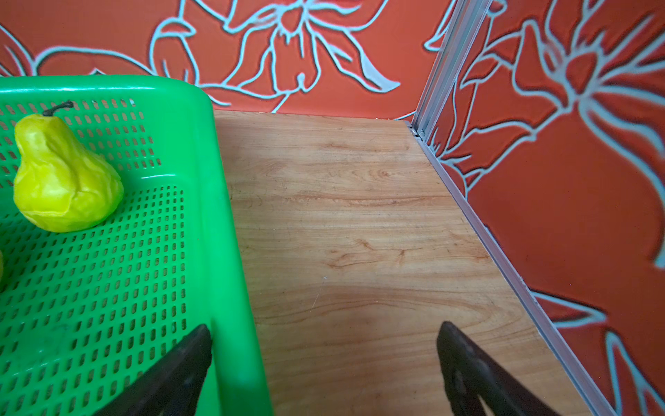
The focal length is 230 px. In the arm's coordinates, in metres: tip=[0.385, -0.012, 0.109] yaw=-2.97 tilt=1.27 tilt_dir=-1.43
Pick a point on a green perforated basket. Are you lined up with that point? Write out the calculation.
Green perforated basket: at (107, 292)
Going straight down, the gripper lands at: (308, 391)
Gap right in the image ≈ -0.159 m
Gap up in the image ≈ 0.049 m
Image right, in the arm's axes = (cos(yaw), sin(yaw)) = (cos(-2.97), sin(-2.97)) = (-0.985, -0.171)
Image up, in the arm's axes = (-sin(yaw), cos(yaw)) = (0.171, -0.985)
Move = gap right × image right + gap up × image up = -0.159 × (-0.985, -0.171) + 0.049 × (0.171, -0.985) = (0.165, -0.021) m
New position = tip + move = (0.385, -0.012) + (0.165, -0.021) = (0.550, -0.033) m
Distance to move = √(0.165² + (-0.021)²) = 0.166 m
Lined up (within 0.02 m)? 0.166 ≥ 0.02, so no
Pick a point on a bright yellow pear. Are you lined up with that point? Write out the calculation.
Bright yellow pear: at (68, 187)
Going straight down, the gripper lands at: (308, 391)
Gap right in the image ≈ -0.195 m
Gap up in the image ≈ 0.099 m
Image right, in the arm's axes = (cos(yaw), sin(yaw)) = (cos(-2.97), sin(-2.97)) = (-0.985, -0.171)
Image up, in the arm's axes = (-sin(yaw), cos(yaw)) = (0.171, -0.985)
Move = gap right × image right + gap up × image up = -0.195 × (-0.985, -0.171) + 0.099 × (0.171, -0.985) = (0.209, -0.064) m
New position = tip + move = (0.385, -0.012) + (0.209, -0.064) = (0.594, -0.076) m
Distance to move = √(0.209² + (-0.064)²) = 0.219 m
Lined up (within 0.02 m)? 0.219 ≥ 0.02, so no
